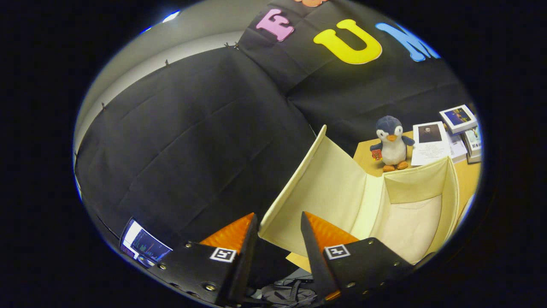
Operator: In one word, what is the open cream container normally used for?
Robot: Storage
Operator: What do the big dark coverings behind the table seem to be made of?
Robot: Black fabric
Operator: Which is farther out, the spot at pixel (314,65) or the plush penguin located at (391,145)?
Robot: spot at pixel (314,65)
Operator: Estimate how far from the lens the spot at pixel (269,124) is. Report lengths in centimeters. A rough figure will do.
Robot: 77
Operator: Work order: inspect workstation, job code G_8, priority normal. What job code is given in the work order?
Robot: G_8
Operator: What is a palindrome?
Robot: A palindrome is a word or phrase that reads the same forwards and backwards, such as "level".
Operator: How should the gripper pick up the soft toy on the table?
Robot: Close the jaws gently around its body so the soft toy isn't squashed or torn.
